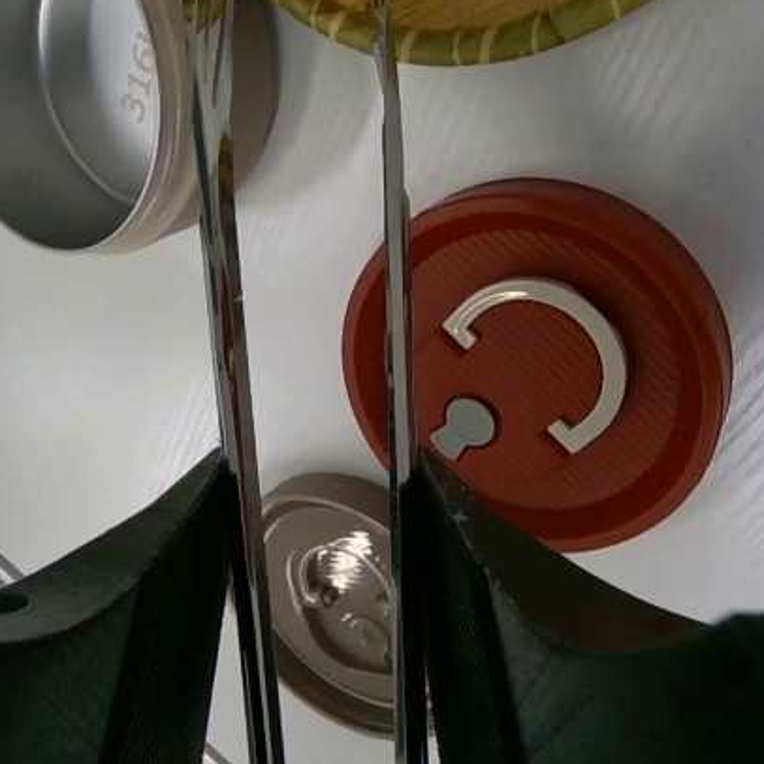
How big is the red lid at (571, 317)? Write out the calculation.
Real size ≈ 11.1 cm
Edges: (567, 184), (579, 550)
Size in pixels = √((579 - 567)² + (550 - 184)²) = 366 px
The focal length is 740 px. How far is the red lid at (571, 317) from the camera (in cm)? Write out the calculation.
Distance = focal length · real size / size in pixels = 740 · 11.1 / 366 = 22.4 cm
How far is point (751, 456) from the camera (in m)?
0.209
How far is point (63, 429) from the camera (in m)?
0.378
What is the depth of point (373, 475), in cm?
28.2
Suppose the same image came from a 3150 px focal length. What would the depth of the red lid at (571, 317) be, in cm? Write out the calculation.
Distance = focal length · real size / size in pixels = 3150 · 11.1 / 366 = 95.5 cm
